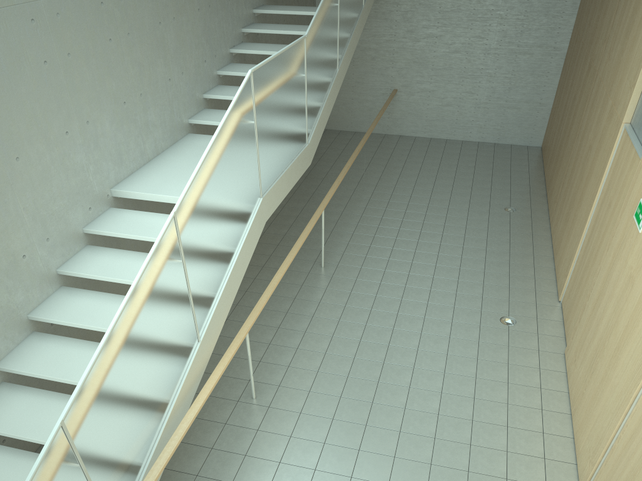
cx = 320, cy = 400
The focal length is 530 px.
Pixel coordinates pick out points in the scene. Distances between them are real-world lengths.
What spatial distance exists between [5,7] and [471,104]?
30.0 ft

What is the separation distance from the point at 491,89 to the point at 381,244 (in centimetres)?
519

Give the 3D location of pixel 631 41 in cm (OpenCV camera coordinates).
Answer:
(314, -363, 539)

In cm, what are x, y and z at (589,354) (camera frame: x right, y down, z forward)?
(246, -41, 488)

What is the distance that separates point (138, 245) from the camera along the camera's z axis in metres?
5.81

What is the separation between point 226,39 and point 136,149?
2.66m

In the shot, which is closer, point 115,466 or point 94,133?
point 115,466

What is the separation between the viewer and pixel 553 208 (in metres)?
8.07

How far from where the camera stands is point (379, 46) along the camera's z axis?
1030 cm

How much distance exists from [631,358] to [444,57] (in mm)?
8867

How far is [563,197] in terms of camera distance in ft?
24.4

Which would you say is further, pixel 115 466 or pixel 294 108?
pixel 294 108

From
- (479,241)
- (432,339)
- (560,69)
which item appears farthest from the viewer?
(560,69)

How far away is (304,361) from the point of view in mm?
5729

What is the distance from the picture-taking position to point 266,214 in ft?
16.4

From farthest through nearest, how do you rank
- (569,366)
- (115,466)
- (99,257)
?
1. (569,366)
2. (99,257)
3. (115,466)

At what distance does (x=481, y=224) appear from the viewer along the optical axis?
26.8ft

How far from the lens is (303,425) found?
5030mm

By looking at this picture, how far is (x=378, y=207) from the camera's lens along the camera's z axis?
8.61m

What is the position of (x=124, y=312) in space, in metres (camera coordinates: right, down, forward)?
(-1.13, -0.50, 3.07)

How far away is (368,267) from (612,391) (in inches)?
153

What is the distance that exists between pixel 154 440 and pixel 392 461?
2070 mm

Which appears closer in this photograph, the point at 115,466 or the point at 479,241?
the point at 115,466
